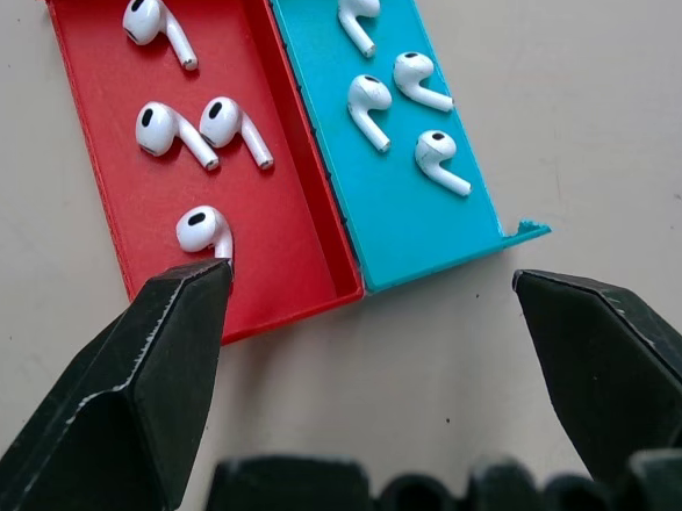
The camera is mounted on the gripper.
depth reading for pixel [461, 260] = 151 millimetres.
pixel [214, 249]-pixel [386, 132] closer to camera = Pixel [214, 249].
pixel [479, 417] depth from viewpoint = 168 millimetres.
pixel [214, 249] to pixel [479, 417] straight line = 113 millimetres.
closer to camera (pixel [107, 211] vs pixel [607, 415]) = Pixel [607, 415].
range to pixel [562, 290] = 83 millimetres.
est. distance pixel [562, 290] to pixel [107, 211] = 143 millimetres.
